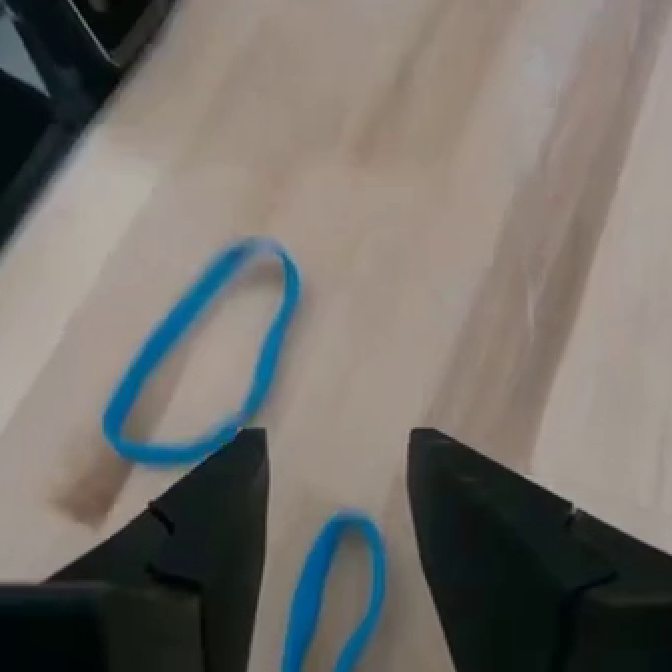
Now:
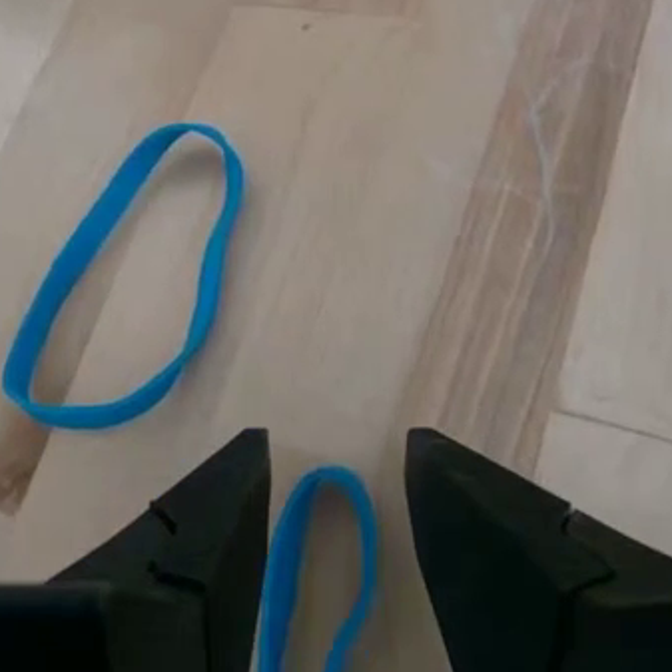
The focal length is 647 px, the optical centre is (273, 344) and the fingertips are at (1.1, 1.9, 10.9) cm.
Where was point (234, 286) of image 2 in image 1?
[286, 364]
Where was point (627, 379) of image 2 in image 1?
[584, 459]
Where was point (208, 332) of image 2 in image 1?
[263, 397]
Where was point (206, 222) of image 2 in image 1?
[268, 315]
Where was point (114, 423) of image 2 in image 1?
[182, 462]
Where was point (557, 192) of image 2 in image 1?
[538, 315]
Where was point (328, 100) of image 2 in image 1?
[369, 233]
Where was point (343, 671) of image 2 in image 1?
out of view
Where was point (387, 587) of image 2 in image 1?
[389, 608]
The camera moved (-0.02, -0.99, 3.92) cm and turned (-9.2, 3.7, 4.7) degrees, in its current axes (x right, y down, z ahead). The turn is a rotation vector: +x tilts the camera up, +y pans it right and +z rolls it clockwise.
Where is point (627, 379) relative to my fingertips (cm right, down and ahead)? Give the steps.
In image 1: (584, 459)
Lens distortion: small
Without the rotation = (584, 459) rotated by (9.2, -3.7, -4.7) degrees = (534, 329)
Disparity in x = 534 − 627 = -93 px
Pixels from centre = 534 − 273 = 261 px
Depth = (focal length × move right − pixels from centre × move ahead) ÷ disparity = (647 × (-0.02) − 261 × 3.92) ÷ (-93) = (-12.94 − 1023.12) ÷ (-93) = -1036.06 ÷ (-93) = 11.1 cm
Right of the camera = (x − centre x) × depth ÷ focal length = (627 − 273) × 11.1 ÷ 647 = 6.1 cm
Down from the camera = (y − centre y) × depth ÷ focal length = (379 − 344) × 11.1 ÷ 647 = 0.6 cm
Offset = (right, down, depth) − fingertips = (6.1, 0.6, 11.1) − (1.1, 1.9, 10.9) = (5.0, -1.3, 0.2) cm
Between the fingers? no
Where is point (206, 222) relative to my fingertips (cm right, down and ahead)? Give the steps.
In image 1: (268, 315)
Lens distortion: small
Without the rotation = (268, 315) rotated by (9.2, -3.7, -4.7) degrees = (219, 211)
Disparity in x = 219 − 206 = 13 px
Pixels from centre = 219 − 273 = -54 px
Depth = (focal length × move right − pixels from centre × move ahead) ÷ disparity = (647 × (-0.02) − (-54) × 3.92) ÷ 13 = (-12.94 − (-211.68)) ÷ 13 = 198.74 ÷ 13 = 15.3 cm
Right of the camera = (x − centre x) × depth ÷ focal length = (206 − 273) × 15.3 ÷ 647 = -1.6 cm
Down from the camera = (y − centre y) × depth ÷ focal length = (222 − 344) × 15.3 ÷ 647 = -2.9 cm
Offset = (right, down, depth) − fingertips = (-1.6, -2.9, 15.3) − (1.1, 1.9, 10.9) = (-2.7, -4.8, 4.4) cm
Between the fingers? no
